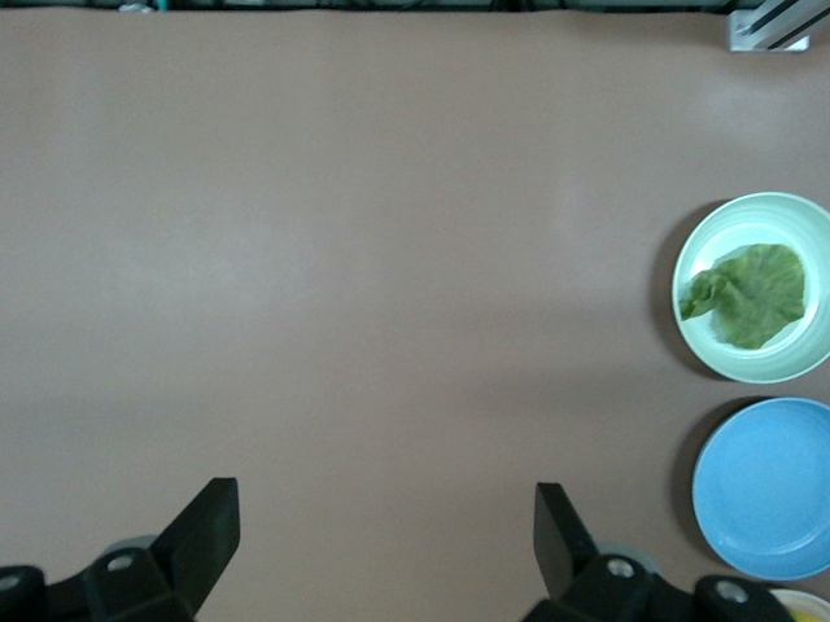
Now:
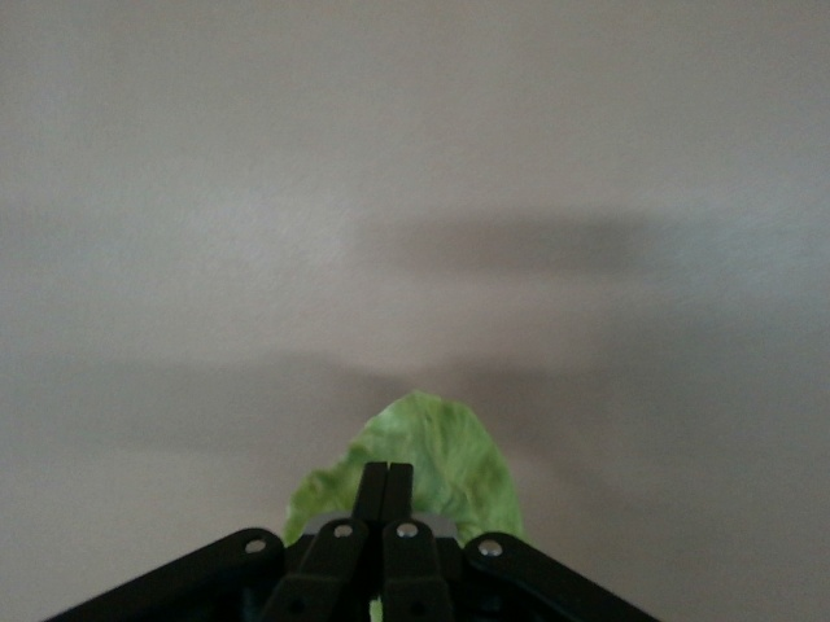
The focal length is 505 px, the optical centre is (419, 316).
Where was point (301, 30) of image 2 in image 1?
[205, 100]
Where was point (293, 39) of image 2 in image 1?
[201, 104]
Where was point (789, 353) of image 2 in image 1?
[475, 253]
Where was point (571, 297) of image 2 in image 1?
[355, 229]
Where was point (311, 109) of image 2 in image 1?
[212, 139]
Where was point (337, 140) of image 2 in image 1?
[226, 154]
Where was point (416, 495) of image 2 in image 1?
moved
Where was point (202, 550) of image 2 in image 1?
on the gripper
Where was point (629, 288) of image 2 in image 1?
[386, 223]
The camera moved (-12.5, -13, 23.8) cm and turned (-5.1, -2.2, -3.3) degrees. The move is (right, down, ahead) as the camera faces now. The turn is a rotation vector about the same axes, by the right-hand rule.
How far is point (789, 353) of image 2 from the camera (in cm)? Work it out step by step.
Match in image 1: (475, 253)
Lens distortion: small
Corrected for the turn = (475, 253) rotated by (5.1, 2.2, 3.3) degrees = (501, 210)
Disparity in x = 501 - 789 = -288 px
Pixels from centre = 501 - 419 = 82 px
Depth = (focal length * move right - pixels from centre * move ahead) / disparity = (505 * (-12.5) - 82 * 23.8) / (-288) = (-6312.5 - 1951.6) / (-288) = -8264.1 / (-288) = 28.7 cm
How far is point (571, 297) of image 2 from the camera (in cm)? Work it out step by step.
Match in image 1: (355, 229)
Lens distortion: small
Corrected for the turn = (355, 229) rotated by (5.1, 2.2, 3.3) degrees = (380, 179)
Disparity in x = 380 - 571 = -191 px
Pixels from centre = 380 - 419 = -39 px
Depth = (focal length * move right - pixels from centre * move ahead) / disparity = (505 * (-12.5) - (-39) * 23.8) / (-191) = (-6312.5 - (-928.2)) / (-191) = -5384.3 / (-191) = 28.2 cm
